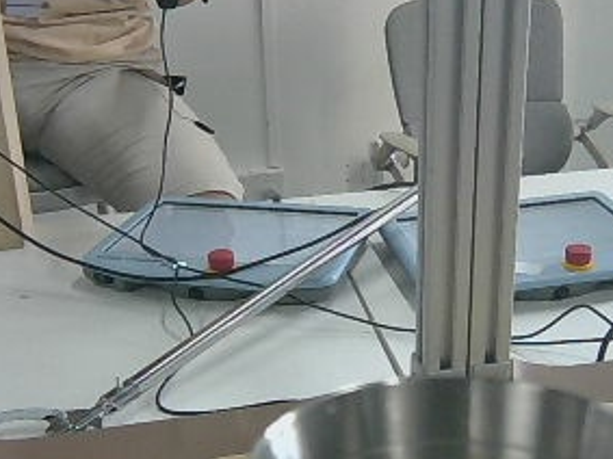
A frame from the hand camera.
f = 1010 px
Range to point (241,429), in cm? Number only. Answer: 67.2
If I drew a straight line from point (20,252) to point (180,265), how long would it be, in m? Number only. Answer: 0.249
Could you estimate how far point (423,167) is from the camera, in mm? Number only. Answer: 640
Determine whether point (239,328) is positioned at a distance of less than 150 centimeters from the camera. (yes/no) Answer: yes
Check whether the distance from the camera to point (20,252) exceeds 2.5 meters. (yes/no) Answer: no
